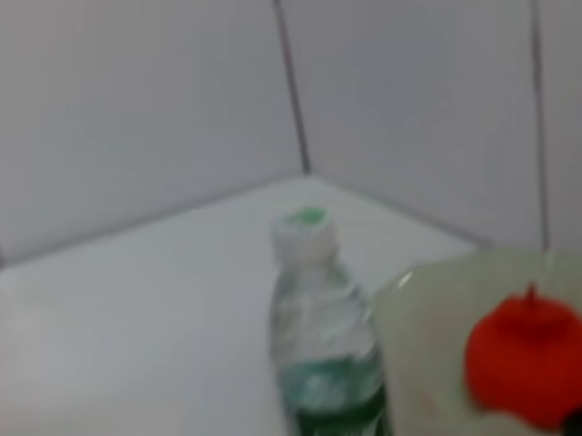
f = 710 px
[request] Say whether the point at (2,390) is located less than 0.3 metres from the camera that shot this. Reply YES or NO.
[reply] NO.
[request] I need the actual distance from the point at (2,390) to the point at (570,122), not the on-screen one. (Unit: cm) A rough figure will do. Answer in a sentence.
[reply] The straight-line distance between the point at (2,390) and the point at (570,122) is 49 centimetres.
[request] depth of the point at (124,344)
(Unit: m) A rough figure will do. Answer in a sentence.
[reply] The range from the camera to the point at (124,344) is 0.61 metres.
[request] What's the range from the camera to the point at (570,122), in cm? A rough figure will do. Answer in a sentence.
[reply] The point at (570,122) has a depth from the camera of 54 centimetres.
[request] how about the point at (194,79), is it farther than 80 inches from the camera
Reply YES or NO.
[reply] NO.
